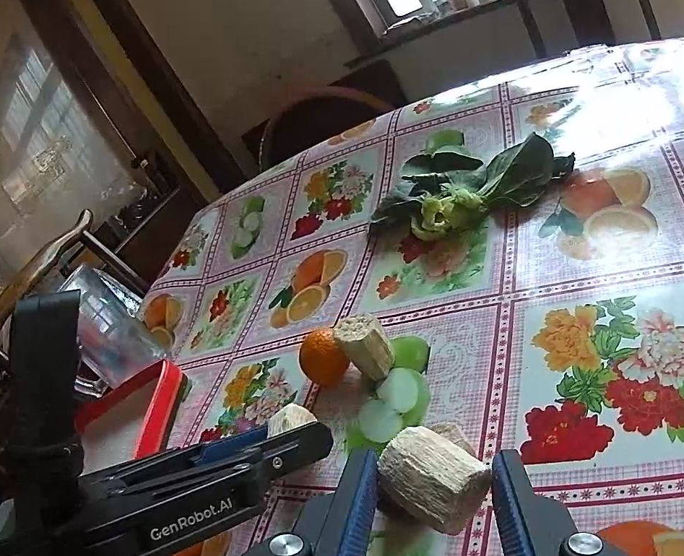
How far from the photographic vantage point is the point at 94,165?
1564 millimetres

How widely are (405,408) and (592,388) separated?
9.9cm

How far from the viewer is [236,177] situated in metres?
1.922

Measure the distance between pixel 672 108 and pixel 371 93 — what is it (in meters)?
1.510

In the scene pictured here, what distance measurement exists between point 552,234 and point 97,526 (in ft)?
0.941

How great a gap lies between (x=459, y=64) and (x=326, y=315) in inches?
54.91

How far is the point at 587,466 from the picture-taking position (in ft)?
0.475

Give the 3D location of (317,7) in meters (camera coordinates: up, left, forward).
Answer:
(1.052, 0.147, 1.502)

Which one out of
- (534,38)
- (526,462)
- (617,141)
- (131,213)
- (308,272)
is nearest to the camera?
(526,462)

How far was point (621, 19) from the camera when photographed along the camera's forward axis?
3.229ft

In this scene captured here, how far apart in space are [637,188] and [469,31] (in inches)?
53.40

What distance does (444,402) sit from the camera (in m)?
0.215

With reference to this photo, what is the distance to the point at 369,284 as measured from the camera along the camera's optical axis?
13.49 inches

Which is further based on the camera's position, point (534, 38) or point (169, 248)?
point (169, 248)

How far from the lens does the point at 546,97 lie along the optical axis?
370 millimetres

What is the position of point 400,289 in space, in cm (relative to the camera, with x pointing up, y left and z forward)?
(-0.8, -4.1, 31.4)

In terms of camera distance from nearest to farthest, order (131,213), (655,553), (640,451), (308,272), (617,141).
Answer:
(655,553) < (640,451) < (617,141) < (308,272) < (131,213)

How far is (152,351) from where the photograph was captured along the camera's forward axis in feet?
1.510

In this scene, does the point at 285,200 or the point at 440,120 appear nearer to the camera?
the point at 440,120

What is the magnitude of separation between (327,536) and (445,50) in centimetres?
162.7

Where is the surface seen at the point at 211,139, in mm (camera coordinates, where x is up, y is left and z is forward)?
(603, 579, 1810)

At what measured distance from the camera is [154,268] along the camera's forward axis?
1510mm

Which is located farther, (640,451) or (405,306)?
(405,306)
